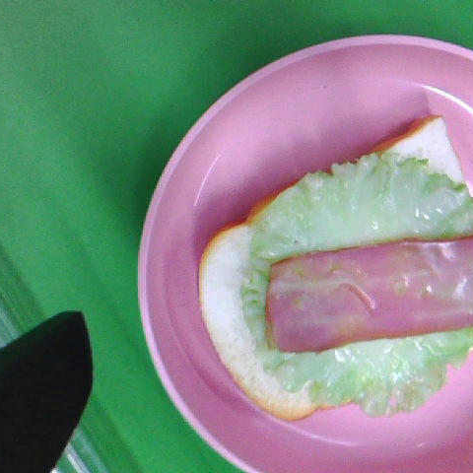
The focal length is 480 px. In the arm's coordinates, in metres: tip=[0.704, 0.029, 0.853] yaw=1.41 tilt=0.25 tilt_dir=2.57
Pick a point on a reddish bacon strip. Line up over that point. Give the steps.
Reddish bacon strip: at (404, 288)
Where the gripper would land: (261, 263)
Offset right in the picture ≈ 0.062 m
Offset up in the picture ≈ -0.011 m
Picture right, in the arm's axes = (cos(yaw), sin(yaw)) = (cos(1.41), sin(1.41)) = (0.160, 0.987)
Picture up, in the arm's axes = (-sin(yaw), cos(yaw)) = (-0.987, 0.160)
Move = offset right × picture right + offset up × picture up = 0.062 × (0.160, 0.987) + (-0.011) × (-0.987, 0.160) = (0.021, 0.059) m
Goal = tip + move = (0.704, 0.029) + (0.021, 0.059) = (0.725, 0.088) m
Length of the move = √(0.021² + 0.059²) = 0.063 m
Lined up before moving (within 0.02 m)? 0.063 ≥ 0.02, so no
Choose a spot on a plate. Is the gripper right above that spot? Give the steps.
Plate: at (317, 107)
Where the gripper would land: (261, 263)
Offset right in the picture ≈ 0.027 m
Offset up in the picture ≈ 0.066 m
Picture right, in the arm's axes = (cos(yaw), sin(yaw)) = (cos(1.41), sin(1.41)) = (0.160, 0.987)
Picture up, in the arm's axes = (-sin(yaw), cos(yaw)) = (-0.987, 0.160)
Move = offset right × picture right + offset up × picture up = 0.027 × (0.160, 0.987) + 0.066 × (-0.987, 0.160) = (-0.061, 0.037) m
Goal = tip + move = (0.704, 0.029) + (-0.061, 0.037) = (0.643, 0.066) m
Length of the move = √((-0.061)² + 0.037²) = 0.071 m
Lined up (within 0.02 m)? 0.071 ≥ 0.02, so no
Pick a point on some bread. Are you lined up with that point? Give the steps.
Bread: at (427, 142)
Where the gripper would land: (261, 263)
Offset right in the picture ≈ 0.072 m
Offset up in the picture ≈ 0.052 m
Picture right, in the arm's axes = (cos(yaw), sin(yaw)) = (cos(1.41), sin(1.41)) = (0.160, 0.987)
Picture up, in the arm's axes = (-sin(yaw), cos(yaw)) = (-0.987, 0.160)
Move = offset right × picture right + offset up × picture up = 0.072 × (0.160, 0.987) + 0.052 × (-0.987, 0.160) = (-0.040, 0.079) m
Goal = tip + move = (0.704, 0.029) + (-0.040, 0.079) = (0.664, 0.108) m
Length of the move = √((-0.040)² + 0.079²) = 0.089 m
Lined up (within 0.02 m)? 0.089 ≥ 0.02, so no
